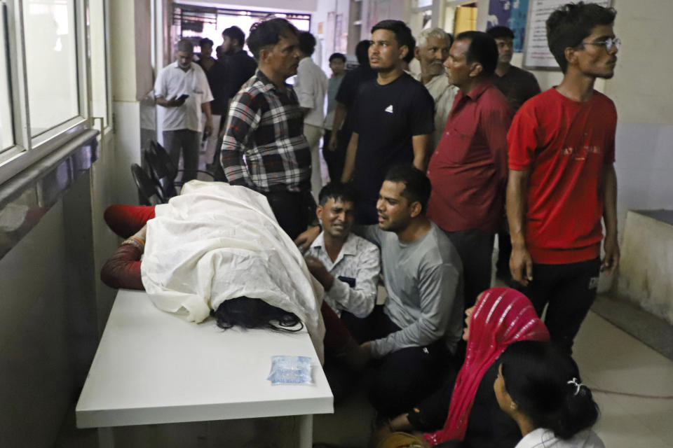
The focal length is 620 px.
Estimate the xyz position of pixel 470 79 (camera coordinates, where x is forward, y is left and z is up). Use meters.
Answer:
(2.55, -0.55, 0.60)

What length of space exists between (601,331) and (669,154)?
1.14 m

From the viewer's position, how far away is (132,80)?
360cm

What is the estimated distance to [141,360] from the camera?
4.54 ft

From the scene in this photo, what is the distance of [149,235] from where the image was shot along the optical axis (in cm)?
181

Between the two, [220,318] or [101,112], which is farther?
[101,112]

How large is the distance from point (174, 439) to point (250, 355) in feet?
2.70

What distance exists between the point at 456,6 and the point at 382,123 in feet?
11.5

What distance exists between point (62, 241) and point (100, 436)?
3.52 feet

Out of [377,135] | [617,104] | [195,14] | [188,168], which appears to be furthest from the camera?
[195,14]

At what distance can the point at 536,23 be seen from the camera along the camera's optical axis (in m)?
3.93

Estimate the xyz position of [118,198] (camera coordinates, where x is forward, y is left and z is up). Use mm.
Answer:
(3619, 1280, 150)

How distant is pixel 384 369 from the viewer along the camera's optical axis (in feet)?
7.41

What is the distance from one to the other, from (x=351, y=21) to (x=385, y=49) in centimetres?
696

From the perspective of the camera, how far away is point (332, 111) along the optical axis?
17.1ft

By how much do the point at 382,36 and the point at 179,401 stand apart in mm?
2115

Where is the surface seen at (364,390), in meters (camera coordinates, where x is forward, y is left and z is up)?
(2.54, -0.11, -0.69)

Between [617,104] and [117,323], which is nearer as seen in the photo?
[117,323]

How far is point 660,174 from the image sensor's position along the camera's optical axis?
143 inches

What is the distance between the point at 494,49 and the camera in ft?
8.34

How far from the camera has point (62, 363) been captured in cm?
217

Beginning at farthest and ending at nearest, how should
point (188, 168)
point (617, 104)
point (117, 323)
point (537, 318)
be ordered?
point (188, 168) → point (617, 104) → point (537, 318) → point (117, 323)

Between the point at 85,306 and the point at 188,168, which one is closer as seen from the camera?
the point at 85,306
